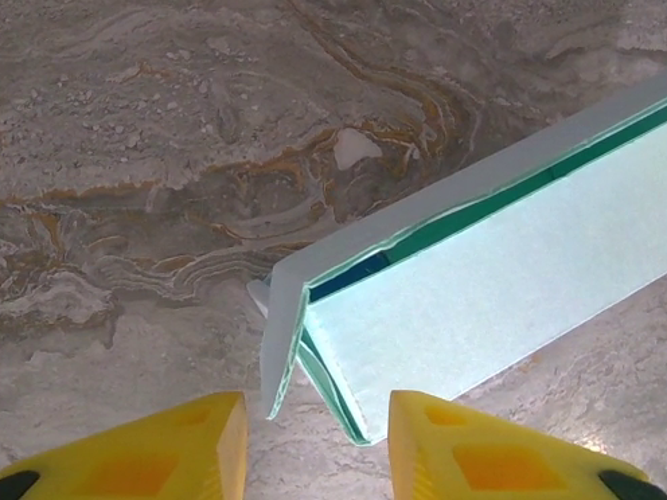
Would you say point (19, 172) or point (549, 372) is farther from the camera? point (549, 372)
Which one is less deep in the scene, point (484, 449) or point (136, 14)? point (484, 449)
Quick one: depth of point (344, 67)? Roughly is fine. 0.24 m
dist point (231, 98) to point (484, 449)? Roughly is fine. 0.19 m
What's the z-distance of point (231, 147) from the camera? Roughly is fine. 0.23 m
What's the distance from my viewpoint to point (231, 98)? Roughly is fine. 0.23 m
